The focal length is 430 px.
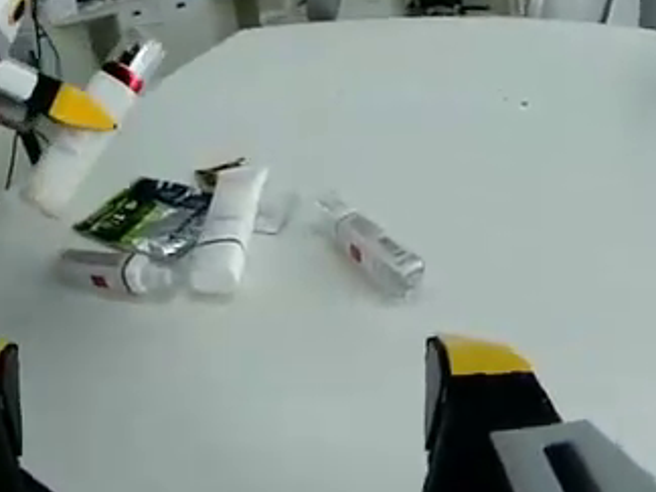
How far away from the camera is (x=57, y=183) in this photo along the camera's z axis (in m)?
0.271

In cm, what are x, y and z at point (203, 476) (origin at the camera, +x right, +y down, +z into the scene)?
(-6.4, 14.3, 22.4)

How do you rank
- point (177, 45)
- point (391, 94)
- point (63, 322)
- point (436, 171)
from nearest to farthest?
point (63, 322), point (436, 171), point (391, 94), point (177, 45)

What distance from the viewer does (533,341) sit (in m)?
0.278

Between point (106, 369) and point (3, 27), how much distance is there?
284 millimetres

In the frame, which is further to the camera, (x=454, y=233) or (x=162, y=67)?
(x=162, y=67)

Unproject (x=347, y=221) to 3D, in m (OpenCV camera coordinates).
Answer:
(0.016, -0.020, 0.356)

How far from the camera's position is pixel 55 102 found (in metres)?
0.241

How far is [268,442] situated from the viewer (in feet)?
0.800

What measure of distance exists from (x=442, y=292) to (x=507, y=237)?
88 millimetres

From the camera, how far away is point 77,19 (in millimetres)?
2630

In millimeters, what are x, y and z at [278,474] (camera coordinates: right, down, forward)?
(-20, 136, 227)

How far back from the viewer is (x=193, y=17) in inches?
93.79

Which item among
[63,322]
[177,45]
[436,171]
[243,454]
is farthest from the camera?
[177,45]

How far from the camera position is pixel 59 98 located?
9.53 inches

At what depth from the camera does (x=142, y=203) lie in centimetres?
45.0

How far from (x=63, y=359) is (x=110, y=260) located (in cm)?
9.8

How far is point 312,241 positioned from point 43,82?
261 mm

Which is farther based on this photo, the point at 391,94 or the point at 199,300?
the point at 391,94

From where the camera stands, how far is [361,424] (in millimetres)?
250

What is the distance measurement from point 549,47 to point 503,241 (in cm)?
63.5

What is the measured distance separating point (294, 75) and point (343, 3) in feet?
5.693

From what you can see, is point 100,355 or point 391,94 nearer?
point 100,355
